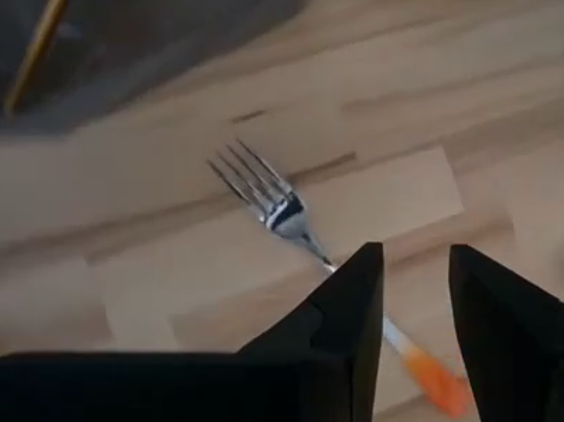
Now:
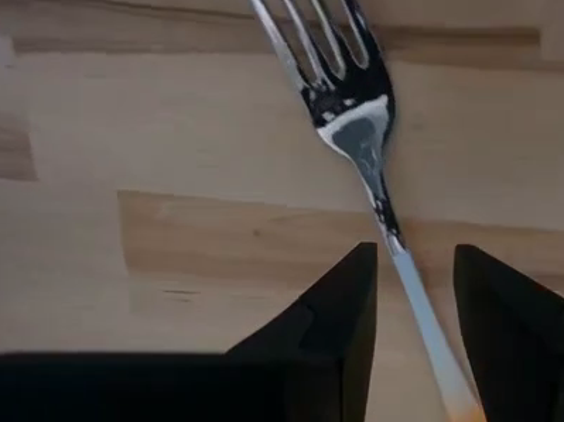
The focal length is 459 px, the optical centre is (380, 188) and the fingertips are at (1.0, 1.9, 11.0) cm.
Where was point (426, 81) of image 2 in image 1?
[316, 193]
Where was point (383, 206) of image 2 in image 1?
[323, 259]
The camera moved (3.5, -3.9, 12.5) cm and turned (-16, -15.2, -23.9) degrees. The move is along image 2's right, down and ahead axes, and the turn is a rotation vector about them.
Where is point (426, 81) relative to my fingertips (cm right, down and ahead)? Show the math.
In image 1: (316, 193)
Lens distortion: small
With the camera's turn undone = (316, 193) rotated by (16, 15.2, 23.9) degrees = (467, 63)
Parallax in x = 467 - 426 = 41 px
Pixels from centre = 467 - 380 = 87 px
Depth = (focal length * move right - pixels from centre * move ahead) / parallax = (459 * 3.5 - 87 * 12.5) / 41 = (1606.5 - 1087.5) / 41 = 519 / 41 = 12.7 cm
Right of the camera = (x - centre x) * depth / focal length = (426 - 380) * 12.7 / 459 = 1.3 cm
Down from the camera = (y - centre y) * depth / focal length = (81 - 188) * 12.7 / 459 = -3.0 cm
Offset = (right, down, depth) - fingertips = (1.3, -3.0, 12.7) - (1.0, 1.9, 11.0) = (0.3, -4.9, 1.7) cm
If I closed now, would that point be between the fingertips? no
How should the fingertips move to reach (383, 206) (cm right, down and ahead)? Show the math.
In image 1: (323, 259)
Lens distortion: small
With the camera's turn undone = (323, 259) rotated by (16, 15.2, 23.9) degrees = (446, 129)
Parallax in y = 129 - 206 = -77 px
Pixels from centre = 129 - 188 = -59 px
Depth = (focal length * move down - pixels from centre * move ahead) / parallax = (459 * (-3.9) - (-59) * 12.5) / (-77) = (-1790.1 - (-737.5)) / (-77) = -1052.6 / (-77) = 13.7 cm
Right of the camera = (x - centre x) * depth / focal length = (383 - 380) * 13.7 / 459 = 0.1 cm
Down from the camera = (y - centre y) * depth / focal length = (206 - 188) * 13.7 / 459 = 0.5 cm
Offset = (right, down, depth) - fingertips = (0.1, 0.5, 13.7) - (1.0, 1.9, 11.0) = (-0.9, -1.4, 2.7) cm
If I closed now, would that point be between the fingertips? no
